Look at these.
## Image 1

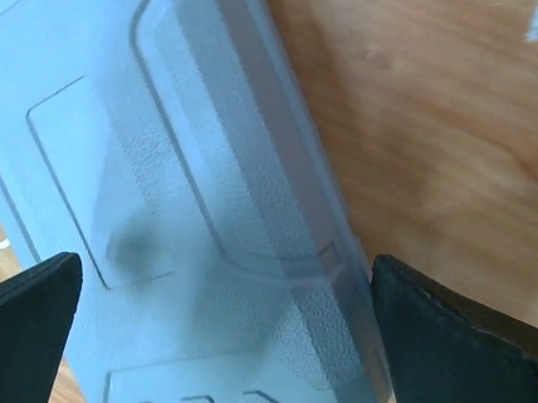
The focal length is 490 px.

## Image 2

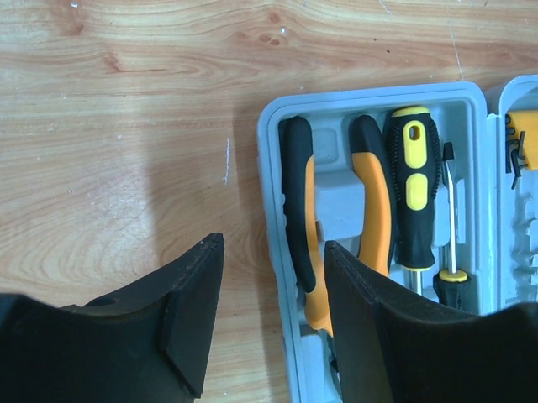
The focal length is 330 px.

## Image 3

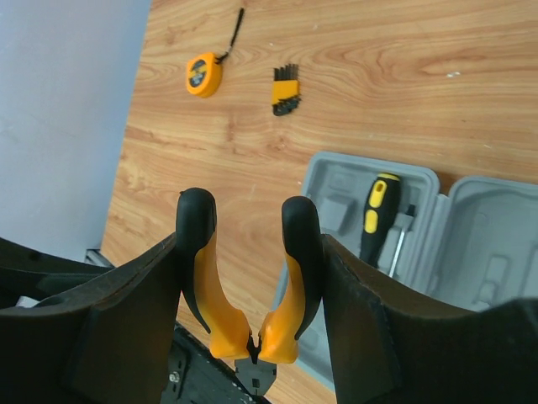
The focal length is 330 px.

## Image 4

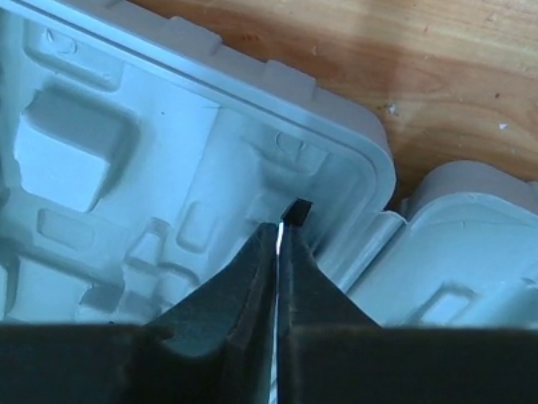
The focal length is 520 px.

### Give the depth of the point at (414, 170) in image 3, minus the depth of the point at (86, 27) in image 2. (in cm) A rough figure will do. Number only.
11

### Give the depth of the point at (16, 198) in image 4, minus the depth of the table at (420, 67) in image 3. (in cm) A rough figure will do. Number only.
-10

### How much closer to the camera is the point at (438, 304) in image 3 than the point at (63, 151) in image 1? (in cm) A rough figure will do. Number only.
8

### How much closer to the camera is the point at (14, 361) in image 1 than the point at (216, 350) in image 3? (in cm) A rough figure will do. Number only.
5

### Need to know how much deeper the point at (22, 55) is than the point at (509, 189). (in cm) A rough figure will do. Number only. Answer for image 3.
34

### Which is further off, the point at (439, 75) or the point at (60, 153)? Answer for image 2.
point at (439, 75)

